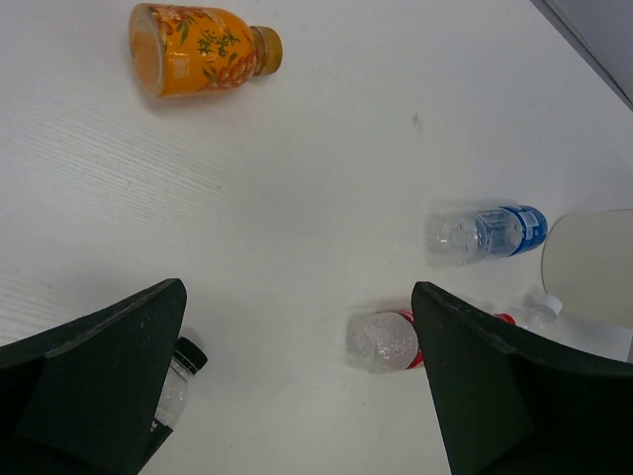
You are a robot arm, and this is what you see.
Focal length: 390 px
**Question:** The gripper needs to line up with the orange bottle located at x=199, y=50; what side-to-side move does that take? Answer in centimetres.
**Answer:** 7.7cm left

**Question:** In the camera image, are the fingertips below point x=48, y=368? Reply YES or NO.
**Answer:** NO

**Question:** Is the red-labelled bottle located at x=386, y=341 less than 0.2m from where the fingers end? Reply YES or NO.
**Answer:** NO

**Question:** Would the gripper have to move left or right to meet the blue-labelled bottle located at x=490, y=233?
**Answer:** right

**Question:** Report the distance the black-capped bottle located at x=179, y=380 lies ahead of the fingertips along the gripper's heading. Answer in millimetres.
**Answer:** around 31mm

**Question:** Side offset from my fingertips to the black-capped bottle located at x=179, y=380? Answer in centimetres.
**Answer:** 10.4cm left

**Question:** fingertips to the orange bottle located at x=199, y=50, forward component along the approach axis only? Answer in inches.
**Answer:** around 7.9in

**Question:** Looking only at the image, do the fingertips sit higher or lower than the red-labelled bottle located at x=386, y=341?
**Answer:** higher

